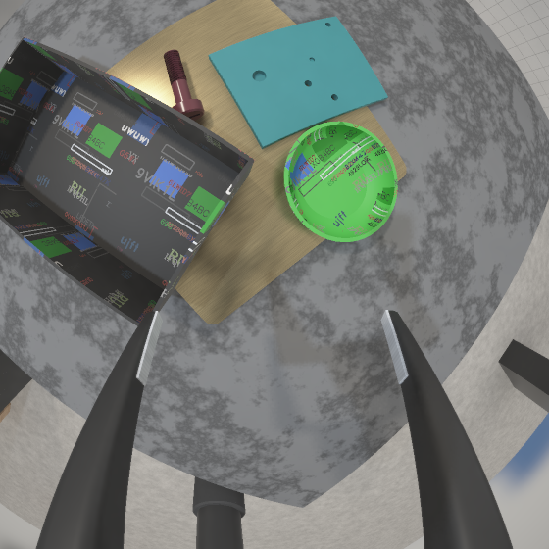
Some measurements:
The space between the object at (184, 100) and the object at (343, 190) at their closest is 0.09 metres.
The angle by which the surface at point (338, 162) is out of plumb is 90 deg.
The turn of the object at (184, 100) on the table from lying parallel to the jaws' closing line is 73 deg.
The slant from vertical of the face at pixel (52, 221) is 0 deg.
